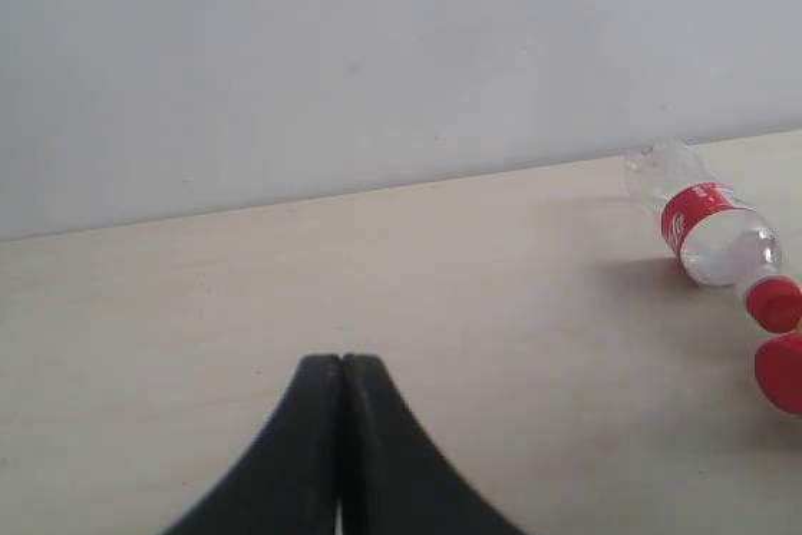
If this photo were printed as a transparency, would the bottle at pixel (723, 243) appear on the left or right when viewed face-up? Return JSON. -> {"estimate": "right"}
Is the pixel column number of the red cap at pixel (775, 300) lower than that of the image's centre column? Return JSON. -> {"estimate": "no"}
